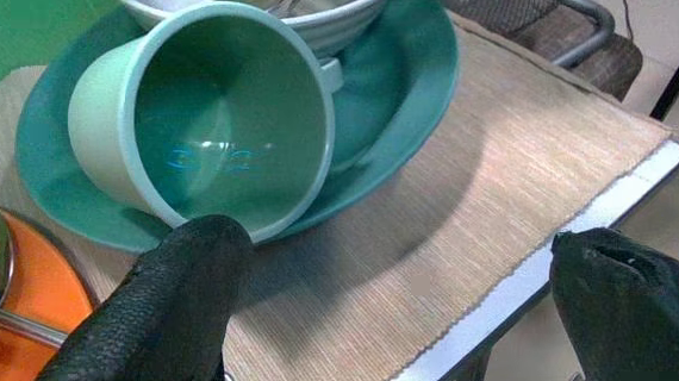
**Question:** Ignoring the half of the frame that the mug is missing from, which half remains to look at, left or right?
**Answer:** left

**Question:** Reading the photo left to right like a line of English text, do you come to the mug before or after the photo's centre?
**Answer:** before

